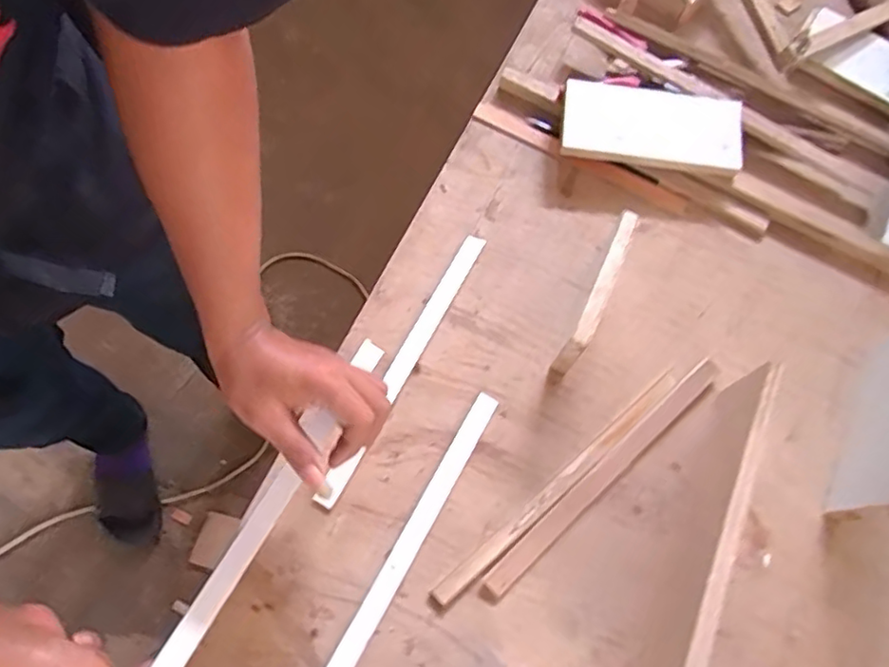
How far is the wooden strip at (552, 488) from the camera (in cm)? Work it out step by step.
Endpoints: (434, 603), (674, 377)
Actual span ≈ 31.2 cm
Span in pixels = √((674 - 434)² + (603 - 377)²) = 330 px
Focal length ≈ 600 px
Depth = focal length · actual span / span in pixels = 600 · 31.2 / 330 = 56.7 cm
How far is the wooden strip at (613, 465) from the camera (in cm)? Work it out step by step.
Endpoints: (713, 363), (483, 595)
Actual span ≈ 31.6 cm
Span in pixels = √((713 - 483)² + (595 - 363)²) = 327 px
Depth = focal length · actual span / span in pixels = 600 · 31.6 / 327 = 58.0 cm
